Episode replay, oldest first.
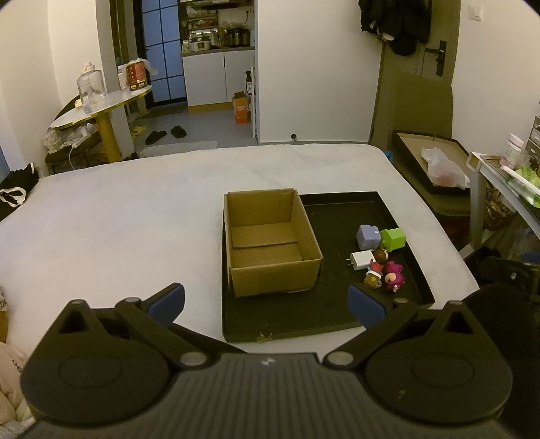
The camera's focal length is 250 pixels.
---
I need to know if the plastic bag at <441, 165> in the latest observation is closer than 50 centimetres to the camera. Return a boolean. False
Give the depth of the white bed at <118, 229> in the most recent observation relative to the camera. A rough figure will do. 59 centimetres
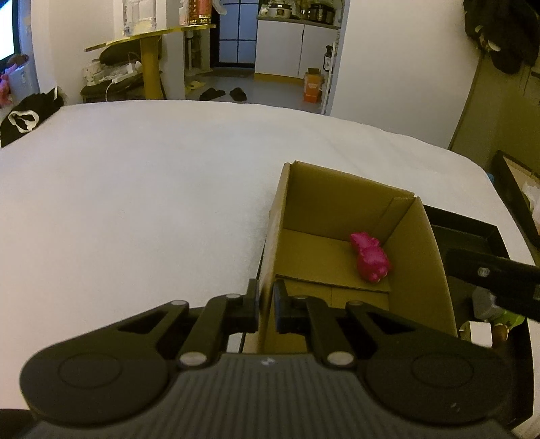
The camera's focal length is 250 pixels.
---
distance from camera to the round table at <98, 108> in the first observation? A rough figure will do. 75 centimetres
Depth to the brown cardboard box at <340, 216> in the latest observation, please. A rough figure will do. 28 centimetres
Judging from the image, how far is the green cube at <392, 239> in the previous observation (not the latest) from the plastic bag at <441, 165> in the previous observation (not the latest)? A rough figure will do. 48 centimetres
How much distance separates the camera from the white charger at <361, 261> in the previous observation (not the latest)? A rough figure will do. 48 centimetres
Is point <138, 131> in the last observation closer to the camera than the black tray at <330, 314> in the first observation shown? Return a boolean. False
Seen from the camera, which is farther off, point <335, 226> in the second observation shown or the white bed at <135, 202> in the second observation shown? The white bed at <135, 202> in the second observation shown
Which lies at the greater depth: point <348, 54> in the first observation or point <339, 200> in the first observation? Point <348, 54> in the first observation
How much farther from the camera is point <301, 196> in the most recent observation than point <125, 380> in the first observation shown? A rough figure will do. 22 centimetres
